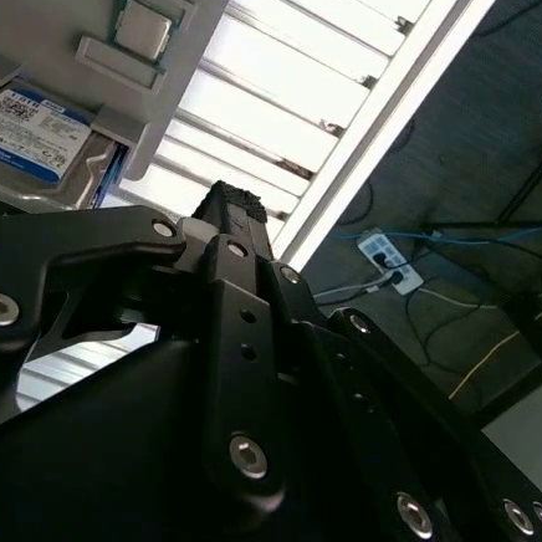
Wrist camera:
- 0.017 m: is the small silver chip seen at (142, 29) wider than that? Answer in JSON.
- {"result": true}
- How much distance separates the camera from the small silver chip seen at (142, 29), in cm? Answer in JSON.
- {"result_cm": 31.4}
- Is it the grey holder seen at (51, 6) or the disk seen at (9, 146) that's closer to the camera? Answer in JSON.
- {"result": "disk"}
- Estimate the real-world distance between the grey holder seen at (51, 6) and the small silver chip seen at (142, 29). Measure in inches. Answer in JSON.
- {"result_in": 2.4}
